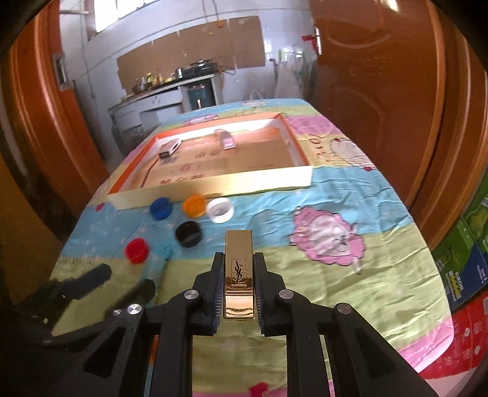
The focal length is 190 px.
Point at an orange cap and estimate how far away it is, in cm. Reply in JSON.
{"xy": [194, 205], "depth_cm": 22.7}
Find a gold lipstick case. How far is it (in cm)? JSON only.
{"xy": [239, 287], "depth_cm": 10.2}
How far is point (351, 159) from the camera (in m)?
0.27
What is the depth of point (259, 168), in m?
0.27
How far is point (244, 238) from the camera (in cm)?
12.2
